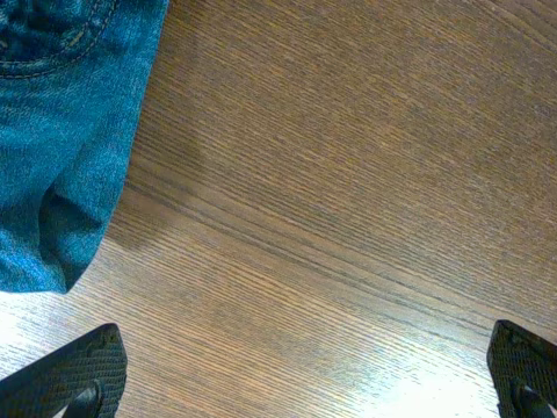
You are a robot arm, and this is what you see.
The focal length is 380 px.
(1) Need depth of the jeans seen at (31, 129) from the camera.
Solution: Roughly 155 mm
(2) Is pixel (93, 70) or pixel (301, 353) the nearer one?
Solution: Pixel (93, 70)
(3) how far away is pixel (118, 199) from the jeans seen at (31, 129)
Solution: Roughly 61 mm
(4) Is pixel (143, 339) less than 470 mm out from the lens? (yes/no)
Solution: Yes
(5) Distance between pixel (181, 217) and pixel (93, 70) please
Solution: Roughly 82 mm
(6) Estimate the camera's range to pixel (118, 199).
Solution: Roughly 209 mm
